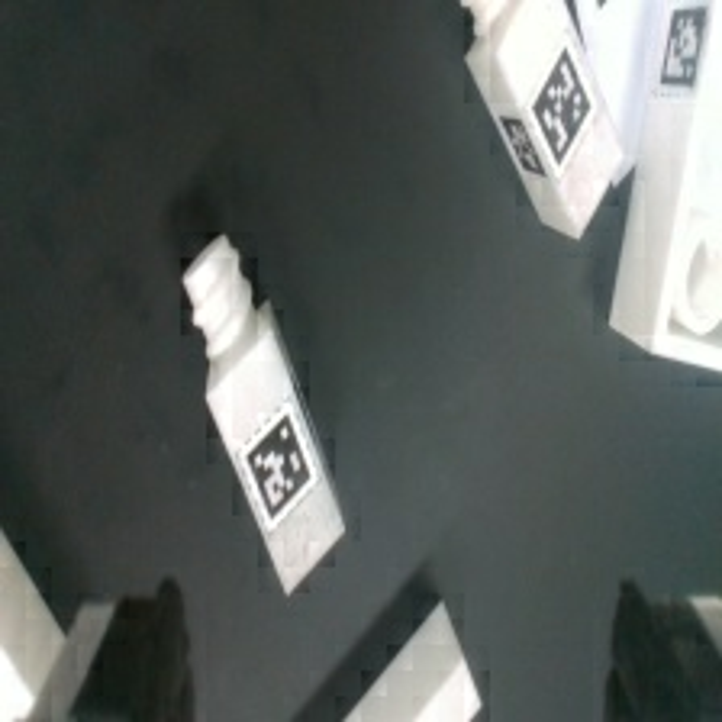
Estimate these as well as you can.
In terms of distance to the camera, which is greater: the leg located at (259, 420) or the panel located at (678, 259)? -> the panel
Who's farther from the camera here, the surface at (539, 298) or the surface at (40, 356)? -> the surface at (539, 298)
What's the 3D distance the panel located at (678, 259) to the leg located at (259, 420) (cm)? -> about 20.0 cm
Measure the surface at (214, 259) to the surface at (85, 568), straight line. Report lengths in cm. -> about 10.3 cm
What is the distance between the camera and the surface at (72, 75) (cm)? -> about 19.8 cm
